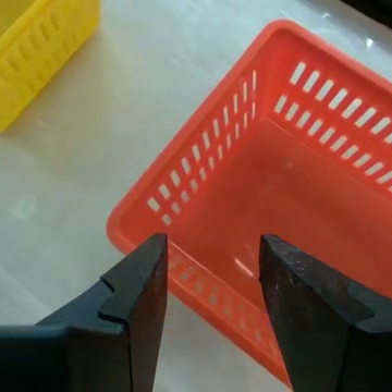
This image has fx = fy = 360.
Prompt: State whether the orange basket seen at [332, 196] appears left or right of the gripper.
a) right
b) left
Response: a

